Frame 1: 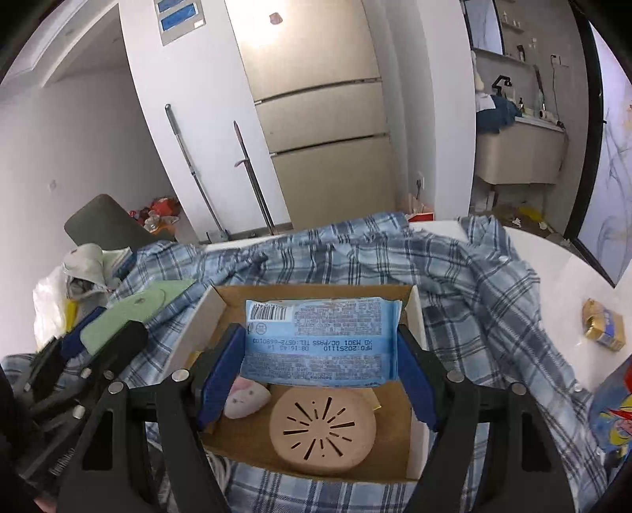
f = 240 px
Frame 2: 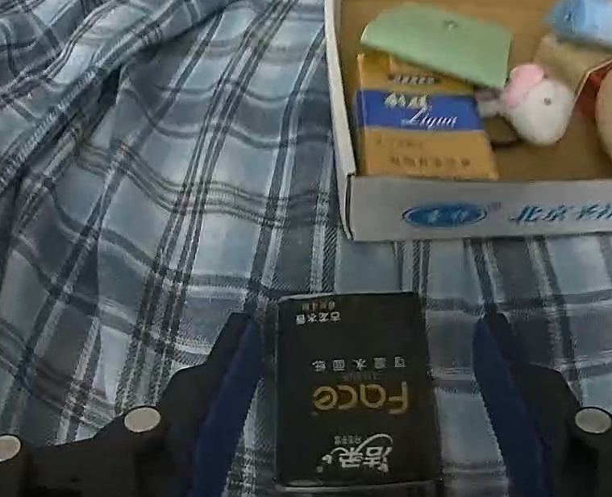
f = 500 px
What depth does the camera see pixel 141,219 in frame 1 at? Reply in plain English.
From the lens, pixel 141,219 in frame 1 is about 236.1 cm away.

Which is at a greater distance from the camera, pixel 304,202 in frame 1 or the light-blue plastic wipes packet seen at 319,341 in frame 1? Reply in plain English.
As for pixel 304,202 in frame 1 and the light-blue plastic wipes packet seen at 319,341 in frame 1, the farther away is pixel 304,202 in frame 1.

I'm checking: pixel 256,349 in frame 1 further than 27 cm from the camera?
no

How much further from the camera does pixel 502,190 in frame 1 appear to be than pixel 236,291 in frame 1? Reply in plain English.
The front-to-back separation from pixel 236,291 in frame 1 back to pixel 502,190 in frame 1 is 114.9 cm.

